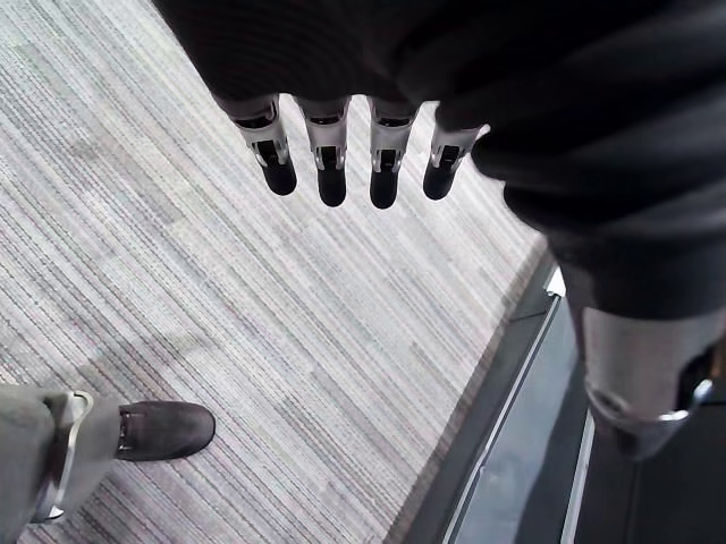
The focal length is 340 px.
If I'm looking through this camera, how far away is point <259, 313>? -> I'd estimate 21.8in.
Okay, point <579, 358> versus point <132, 340>: which one's closer to the camera? -> The closer one is point <132, 340>.
How far away from the viewer does point <220, 393> sit? -> The depth is 19.4in.
For this image, determine the depth of point <575, 243>. -> 2.7in from the camera.
